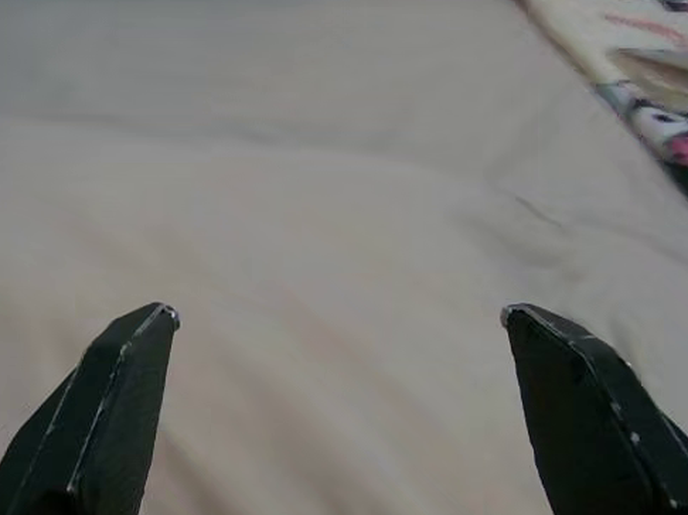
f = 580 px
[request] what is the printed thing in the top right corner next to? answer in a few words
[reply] a pale, wrinkled cloth
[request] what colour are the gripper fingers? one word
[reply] black
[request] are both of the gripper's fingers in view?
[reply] yes, one on each side
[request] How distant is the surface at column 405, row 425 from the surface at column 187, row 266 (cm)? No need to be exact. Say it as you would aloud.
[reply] Fourteen centimetres.
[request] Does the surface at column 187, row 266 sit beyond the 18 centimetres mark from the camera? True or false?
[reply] True.
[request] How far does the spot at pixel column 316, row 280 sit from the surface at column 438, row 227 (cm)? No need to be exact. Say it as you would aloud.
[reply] Eleven centimetres.
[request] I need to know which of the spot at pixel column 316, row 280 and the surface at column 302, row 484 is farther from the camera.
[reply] The spot at pixel column 316, row 280.
